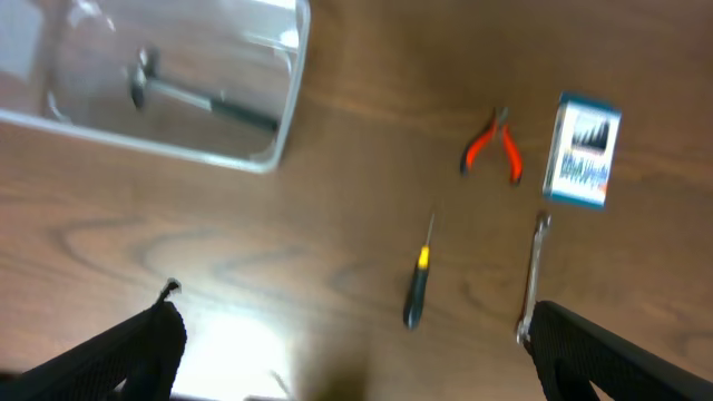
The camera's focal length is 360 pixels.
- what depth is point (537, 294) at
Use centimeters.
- 47.7 centimeters, roughly.
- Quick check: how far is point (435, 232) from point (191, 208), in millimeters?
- roughly 306 millimeters
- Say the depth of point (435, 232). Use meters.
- Roughly 0.468 meters.
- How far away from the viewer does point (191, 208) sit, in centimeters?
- Approximately 44.0 centimeters.
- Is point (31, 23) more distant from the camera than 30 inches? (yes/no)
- no
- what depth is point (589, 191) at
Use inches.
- Around 18.3 inches.
